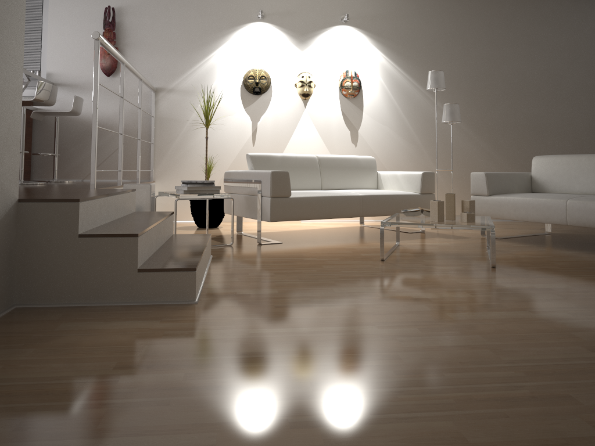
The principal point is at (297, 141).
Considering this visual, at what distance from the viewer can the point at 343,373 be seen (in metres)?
1.46

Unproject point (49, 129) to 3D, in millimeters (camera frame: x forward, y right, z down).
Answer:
(5540, -2698, -135)

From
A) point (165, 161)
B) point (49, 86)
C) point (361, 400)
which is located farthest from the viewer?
point (165, 161)

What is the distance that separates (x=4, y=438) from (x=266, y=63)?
5004 mm

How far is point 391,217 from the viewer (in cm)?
364

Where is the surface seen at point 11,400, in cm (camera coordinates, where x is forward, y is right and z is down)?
(127, -72, 65)

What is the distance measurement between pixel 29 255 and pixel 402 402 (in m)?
1.66

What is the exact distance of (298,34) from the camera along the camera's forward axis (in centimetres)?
591

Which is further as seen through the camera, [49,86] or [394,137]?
[394,137]

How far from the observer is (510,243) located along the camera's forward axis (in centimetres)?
417

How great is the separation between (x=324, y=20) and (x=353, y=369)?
493 cm

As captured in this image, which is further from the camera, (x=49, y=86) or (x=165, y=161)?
(x=165, y=161)

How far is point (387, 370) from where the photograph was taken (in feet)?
4.86

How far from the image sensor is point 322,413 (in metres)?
1.22

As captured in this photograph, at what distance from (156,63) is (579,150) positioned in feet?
16.9

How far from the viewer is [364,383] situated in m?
1.39

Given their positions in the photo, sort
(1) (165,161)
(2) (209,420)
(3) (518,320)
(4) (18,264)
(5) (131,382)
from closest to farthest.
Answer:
(2) (209,420), (5) (131,382), (3) (518,320), (4) (18,264), (1) (165,161)

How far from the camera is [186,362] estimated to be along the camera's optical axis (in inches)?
60.5

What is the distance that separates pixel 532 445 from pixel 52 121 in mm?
5550

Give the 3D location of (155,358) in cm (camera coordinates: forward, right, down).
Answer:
(157, -44, 67)

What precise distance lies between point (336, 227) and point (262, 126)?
4.74 feet

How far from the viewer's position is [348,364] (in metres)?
1.53

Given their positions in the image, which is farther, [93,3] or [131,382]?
[93,3]
